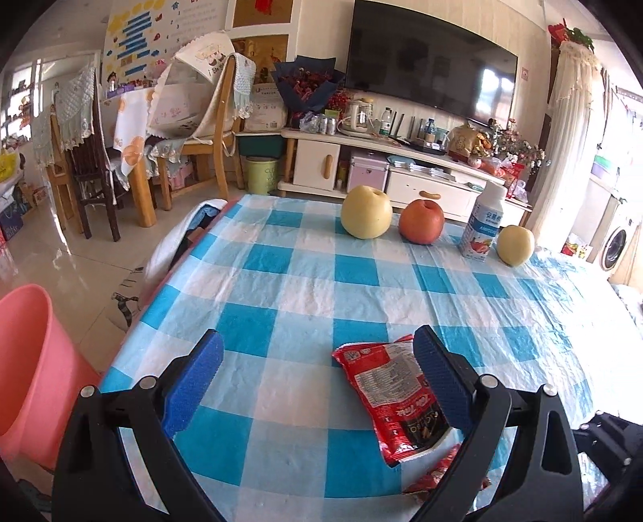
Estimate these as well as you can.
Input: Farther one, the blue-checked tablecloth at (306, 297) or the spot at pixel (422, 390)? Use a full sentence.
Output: For the blue-checked tablecloth at (306, 297) versus the spot at pixel (422, 390), the deeper object is the blue-checked tablecloth at (306, 297).
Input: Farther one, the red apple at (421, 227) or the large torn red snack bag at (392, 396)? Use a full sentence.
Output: For the red apple at (421, 227) versus the large torn red snack bag at (392, 396), the deeper object is the red apple.
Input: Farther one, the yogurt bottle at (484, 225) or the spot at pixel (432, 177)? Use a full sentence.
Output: For the yogurt bottle at (484, 225) versus the spot at pixel (432, 177), the deeper object is the spot at pixel (432, 177).
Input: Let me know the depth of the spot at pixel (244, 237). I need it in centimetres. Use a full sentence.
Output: The spot at pixel (244, 237) sits 34.5 centimetres from the camera.
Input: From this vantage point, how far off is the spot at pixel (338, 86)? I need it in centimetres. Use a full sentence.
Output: From the lens, the spot at pixel (338, 86) is about 123.4 centimetres away.
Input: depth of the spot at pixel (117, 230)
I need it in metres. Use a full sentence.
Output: The camera is separated from the spot at pixel (117, 230) by 1.013 metres.
